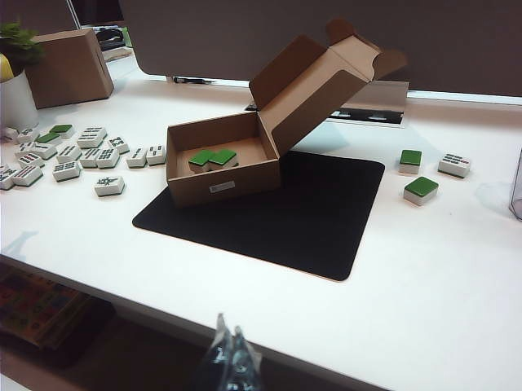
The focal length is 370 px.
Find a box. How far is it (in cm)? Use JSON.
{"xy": [312, 77], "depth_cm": 69.5}
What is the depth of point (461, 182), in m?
0.617
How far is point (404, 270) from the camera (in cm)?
48.7
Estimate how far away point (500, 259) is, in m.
0.485
